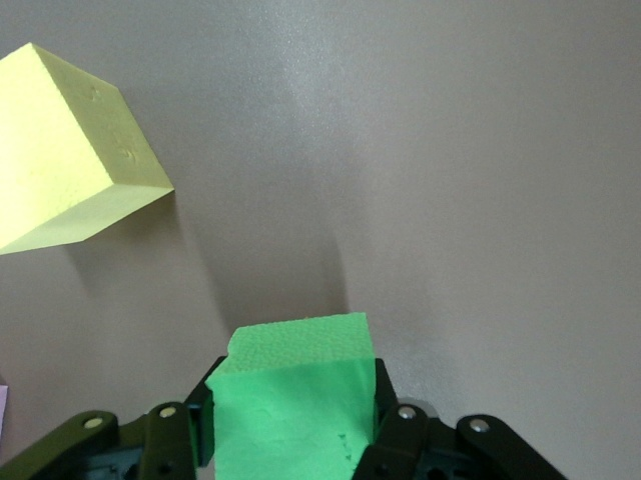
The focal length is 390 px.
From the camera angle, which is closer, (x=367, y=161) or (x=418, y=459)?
(x=418, y=459)

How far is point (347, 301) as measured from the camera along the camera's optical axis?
0.218 m

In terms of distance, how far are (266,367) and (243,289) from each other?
0.313 ft

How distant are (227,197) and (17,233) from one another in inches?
3.67

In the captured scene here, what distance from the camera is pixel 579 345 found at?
222 millimetres

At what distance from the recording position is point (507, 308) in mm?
219

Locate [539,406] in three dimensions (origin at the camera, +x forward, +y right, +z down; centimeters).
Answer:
(22.6, 12.7, 9.5)

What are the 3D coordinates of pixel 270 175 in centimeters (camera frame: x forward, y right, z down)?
(21.0, -2.8, -3.7)

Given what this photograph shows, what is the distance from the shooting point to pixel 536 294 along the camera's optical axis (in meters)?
0.219

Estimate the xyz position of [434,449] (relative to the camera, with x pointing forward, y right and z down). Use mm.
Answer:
(99, 28, 53)

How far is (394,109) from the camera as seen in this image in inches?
8.13

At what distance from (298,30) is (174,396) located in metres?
0.214

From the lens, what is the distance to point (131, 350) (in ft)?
0.722

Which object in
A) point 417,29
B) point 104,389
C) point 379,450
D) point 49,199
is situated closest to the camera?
point 379,450

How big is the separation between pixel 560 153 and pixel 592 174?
0.071ft

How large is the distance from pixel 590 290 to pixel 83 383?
0.295 metres

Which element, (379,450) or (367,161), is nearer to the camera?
(379,450)

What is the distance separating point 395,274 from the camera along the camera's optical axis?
21.7 cm

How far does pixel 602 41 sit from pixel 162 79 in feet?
0.765

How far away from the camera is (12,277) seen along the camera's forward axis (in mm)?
215

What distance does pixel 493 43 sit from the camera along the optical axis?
20.3 centimetres

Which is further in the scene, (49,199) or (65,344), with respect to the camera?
(65,344)

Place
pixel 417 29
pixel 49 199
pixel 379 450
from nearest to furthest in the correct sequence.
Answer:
pixel 379 450, pixel 49 199, pixel 417 29
